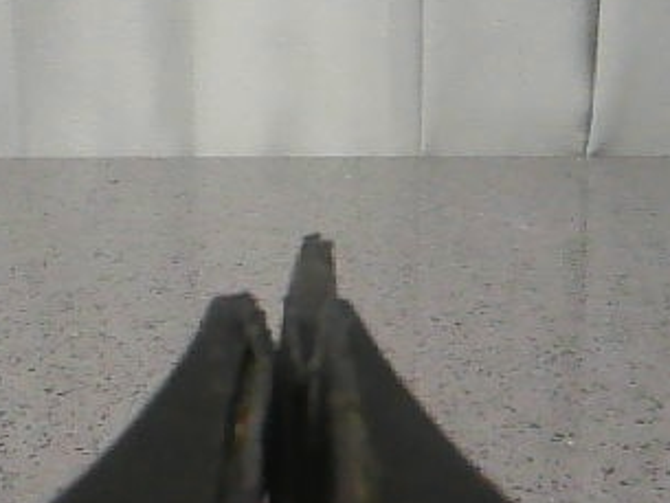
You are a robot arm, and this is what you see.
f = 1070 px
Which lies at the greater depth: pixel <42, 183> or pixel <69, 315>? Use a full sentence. Looking at pixel <42, 183> and pixel <69, 315>, the one further back is pixel <42, 183>.
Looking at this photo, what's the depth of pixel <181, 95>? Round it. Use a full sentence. Relative to the camera, pixel <181, 95> sits at a depth of 29 inches.
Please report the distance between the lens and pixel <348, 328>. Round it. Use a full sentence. Pixel <348, 328> sits 4 inches from the camera.
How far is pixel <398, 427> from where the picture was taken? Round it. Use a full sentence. The distance between the lens and pixel <398, 427> is 4 inches.
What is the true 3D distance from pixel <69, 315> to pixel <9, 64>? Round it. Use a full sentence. The real-world distance between pixel <69, 315> and pixel <9, 64> is approximately 12 inches.
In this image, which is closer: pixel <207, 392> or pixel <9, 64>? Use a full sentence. Of pixel <207, 392> and pixel <9, 64>, the camera is closer to pixel <207, 392>.
